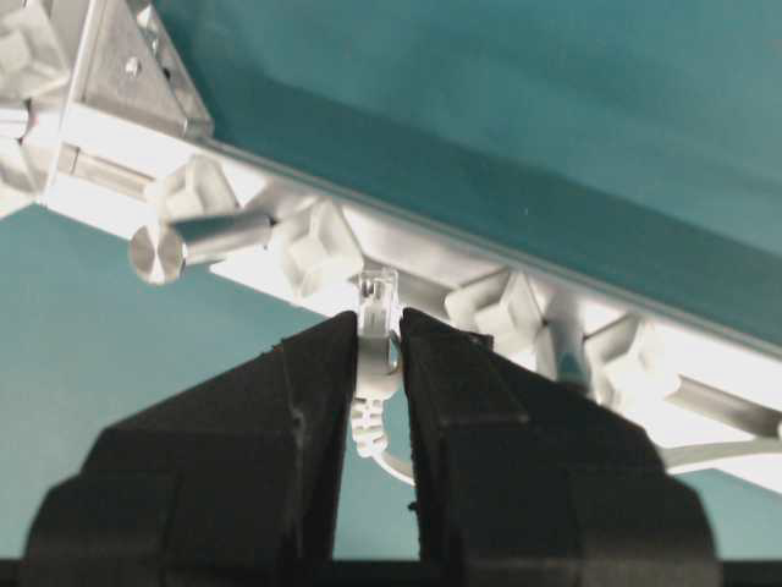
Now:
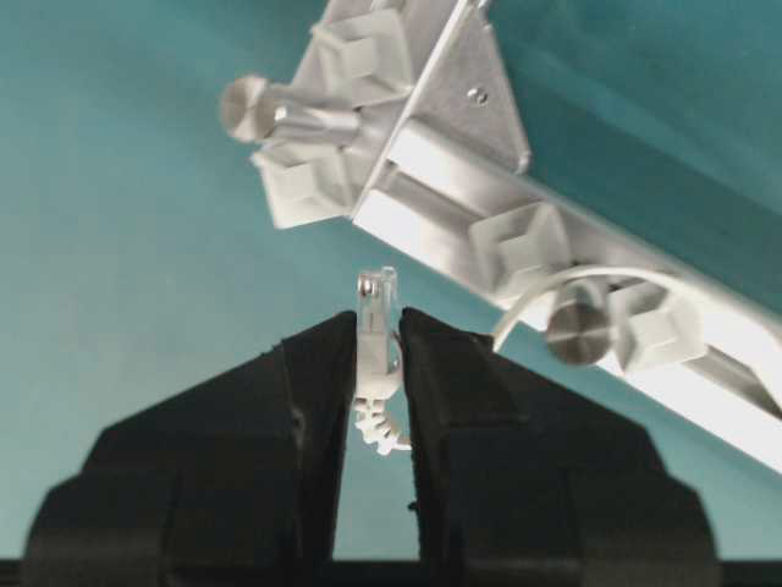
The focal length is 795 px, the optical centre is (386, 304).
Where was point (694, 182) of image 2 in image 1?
[365, 117]
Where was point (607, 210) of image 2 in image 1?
[297, 157]
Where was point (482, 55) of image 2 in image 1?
[129, 32]
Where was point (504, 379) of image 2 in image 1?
on the gripper
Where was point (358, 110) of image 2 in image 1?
[28, 102]
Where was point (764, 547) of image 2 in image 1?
hidden
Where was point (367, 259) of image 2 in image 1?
[101, 245]
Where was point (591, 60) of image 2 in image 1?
[253, 23]
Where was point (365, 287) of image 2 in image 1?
moved
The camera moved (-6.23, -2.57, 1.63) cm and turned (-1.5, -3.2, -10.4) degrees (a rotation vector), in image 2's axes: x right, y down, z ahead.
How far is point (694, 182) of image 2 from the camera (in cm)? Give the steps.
In image 1: (365, 117)
Lens distortion: small
Corrected for the turn = (365, 117) rotated by (1.5, 3.2, 10.4) degrees = (445, 98)
Parallax in x = 445 - 694 = -249 px
Pixels from centre = 445 - 386 = 59 px
Depth = (focal length * move right - pixels from centre * move ahead) / parallax = (795 * (-6.23) - 59 * 1.63) / (-249) = (-4952.85 - 96.17) / (-249) = -5049.02 / (-249) = 20.3 cm
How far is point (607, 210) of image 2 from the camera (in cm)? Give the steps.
In image 1: (297, 157)
Lens distortion: small
Corrected for the turn = (297, 157) rotated by (1.5, 3.2, 10.4) degrees = (371, 126)
Parallax in x = 371 - 607 = -236 px
Pixels from centre = 371 - 386 = -15 px
Depth = (focal length * move right - pixels from centre * move ahead) / parallax = (795 * (-6.23) - (-15) * 1.63) / (-236) = (-4952.85 - (-24.45)) / (-236) = -4928.4 / (-236) = 20.9 cm
